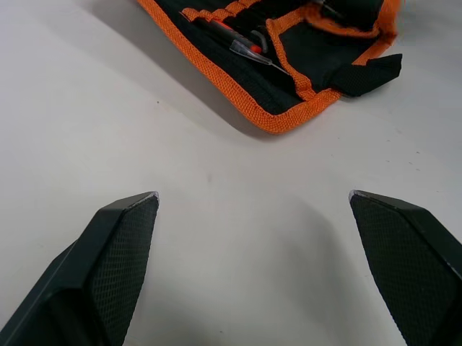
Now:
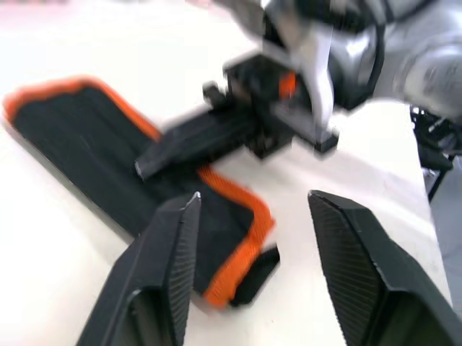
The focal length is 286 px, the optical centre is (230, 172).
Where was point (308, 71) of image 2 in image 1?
out of view
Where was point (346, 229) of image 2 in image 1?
on the gripper
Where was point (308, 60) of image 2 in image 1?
out of view
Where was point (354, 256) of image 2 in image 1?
on the gripper
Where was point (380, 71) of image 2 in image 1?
out of view
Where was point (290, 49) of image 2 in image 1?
out of view
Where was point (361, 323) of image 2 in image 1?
on the gripper
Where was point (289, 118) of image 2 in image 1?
out of view
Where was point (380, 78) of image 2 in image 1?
out of view
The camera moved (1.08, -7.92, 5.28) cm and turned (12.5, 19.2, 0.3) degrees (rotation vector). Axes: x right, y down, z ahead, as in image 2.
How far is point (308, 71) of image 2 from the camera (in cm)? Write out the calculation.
Match in image 1: out of view, so can't triangulate
Depth by eye ≈ 16.4 cm
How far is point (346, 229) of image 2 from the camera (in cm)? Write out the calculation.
Match in image 1: it moves with the camera, so can't triangulate
Depth by eye ≈ 7.0 cm
